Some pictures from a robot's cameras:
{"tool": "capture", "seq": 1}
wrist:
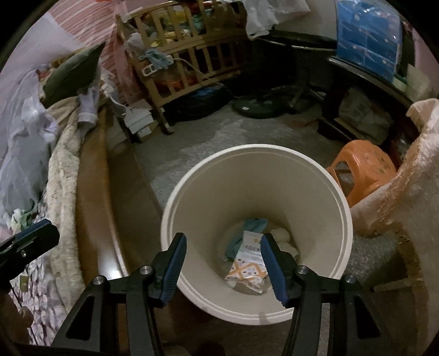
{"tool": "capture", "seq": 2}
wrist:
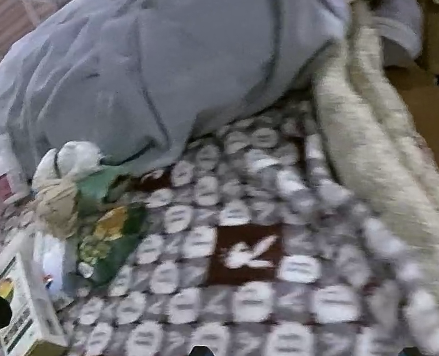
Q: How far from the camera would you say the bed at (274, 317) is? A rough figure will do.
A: 18 cm
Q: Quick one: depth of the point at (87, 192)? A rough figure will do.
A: 33 cm
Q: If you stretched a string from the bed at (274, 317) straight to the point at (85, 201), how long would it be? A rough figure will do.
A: 23 cm
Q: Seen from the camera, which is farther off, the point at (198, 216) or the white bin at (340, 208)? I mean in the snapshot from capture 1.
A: the point at (198, 216)
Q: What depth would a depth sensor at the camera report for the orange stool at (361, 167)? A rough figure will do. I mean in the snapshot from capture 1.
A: 40 cm
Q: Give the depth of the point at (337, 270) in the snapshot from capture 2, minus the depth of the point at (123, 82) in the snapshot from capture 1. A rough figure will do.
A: -79 cm
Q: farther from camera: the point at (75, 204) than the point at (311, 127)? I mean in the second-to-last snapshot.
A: no
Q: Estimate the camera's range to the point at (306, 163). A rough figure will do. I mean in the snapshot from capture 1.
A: 25 cm
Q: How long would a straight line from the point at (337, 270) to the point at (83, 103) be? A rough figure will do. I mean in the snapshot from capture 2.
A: 31 cm
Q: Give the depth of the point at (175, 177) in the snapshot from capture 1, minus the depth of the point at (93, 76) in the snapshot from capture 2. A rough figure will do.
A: 42 cm
